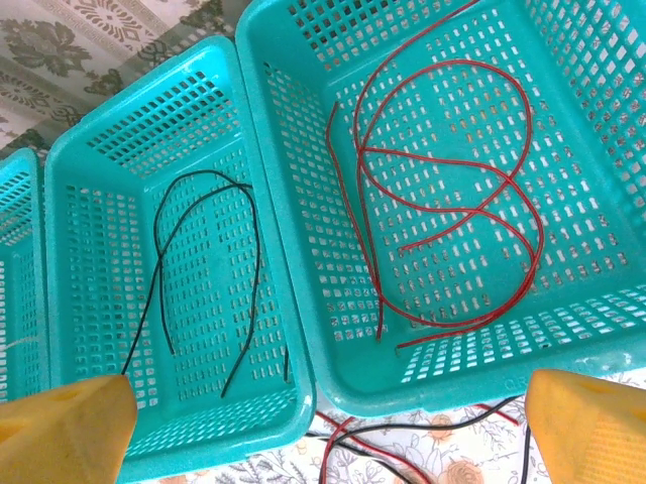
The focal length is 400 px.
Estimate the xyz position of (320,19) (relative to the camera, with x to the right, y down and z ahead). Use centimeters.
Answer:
(-0.5, -20.4, 36.0)

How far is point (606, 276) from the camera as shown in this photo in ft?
0.936

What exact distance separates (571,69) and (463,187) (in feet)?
0.386

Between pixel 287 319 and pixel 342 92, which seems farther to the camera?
pixel 342 92

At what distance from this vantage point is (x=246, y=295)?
0.413 meters

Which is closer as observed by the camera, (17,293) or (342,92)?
(342,92)

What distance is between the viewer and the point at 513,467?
29.1 cm

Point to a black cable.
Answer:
[205, 171]

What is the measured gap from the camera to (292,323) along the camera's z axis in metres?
0.271

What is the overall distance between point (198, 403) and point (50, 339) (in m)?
0.155

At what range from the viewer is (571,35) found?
0.287m

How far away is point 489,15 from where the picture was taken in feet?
1.165

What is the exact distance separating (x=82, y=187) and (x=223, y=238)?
0.174m

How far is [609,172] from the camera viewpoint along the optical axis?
0.956 ft

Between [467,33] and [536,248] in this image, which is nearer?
[536,248]

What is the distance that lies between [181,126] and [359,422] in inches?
13.97

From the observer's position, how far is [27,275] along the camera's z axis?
573mm

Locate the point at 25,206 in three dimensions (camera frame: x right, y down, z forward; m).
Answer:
(-0.407, -0.048, 0.527)
